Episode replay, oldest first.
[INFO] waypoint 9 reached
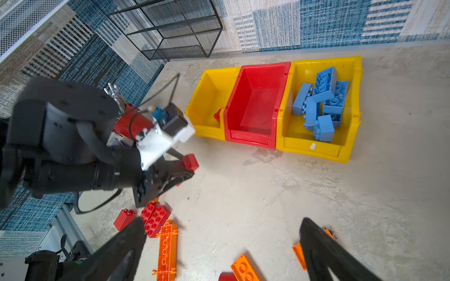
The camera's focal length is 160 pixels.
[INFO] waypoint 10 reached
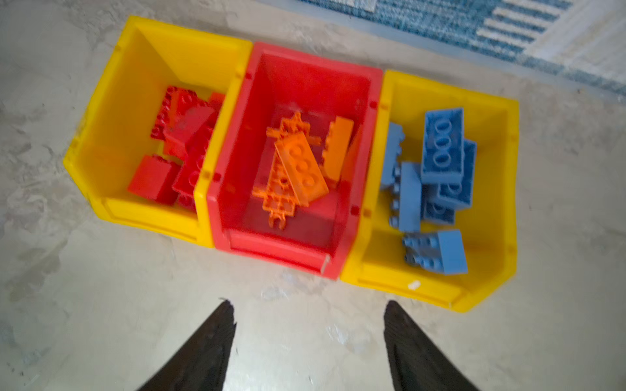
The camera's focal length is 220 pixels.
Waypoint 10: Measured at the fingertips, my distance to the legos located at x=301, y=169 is 6 in.
